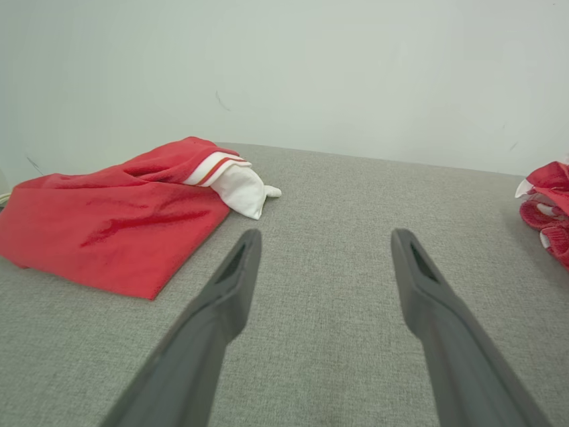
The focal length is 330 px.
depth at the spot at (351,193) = 0.341 meters.
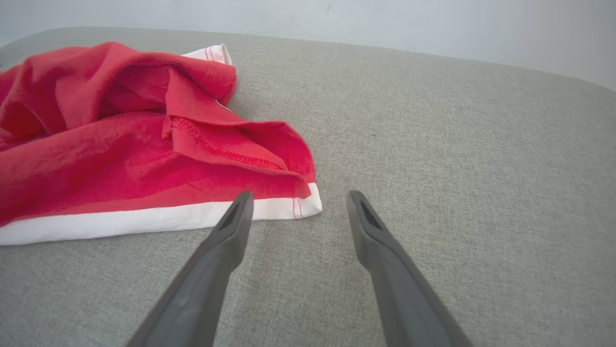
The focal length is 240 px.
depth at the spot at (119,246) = 0.143 meters.
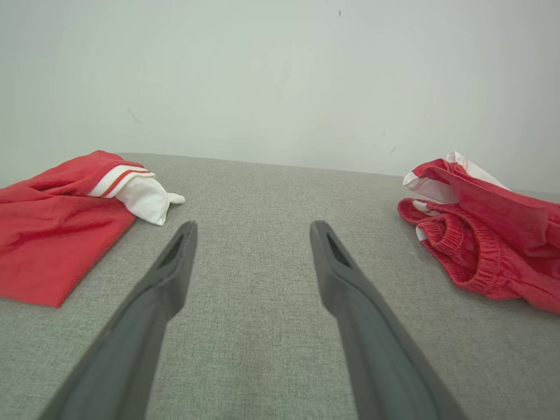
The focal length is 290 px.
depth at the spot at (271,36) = 0.511 meters.
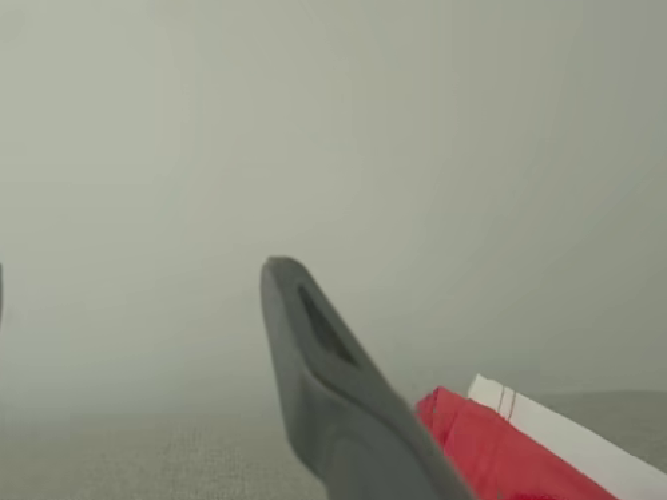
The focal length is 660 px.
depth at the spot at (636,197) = 0.485 meters.
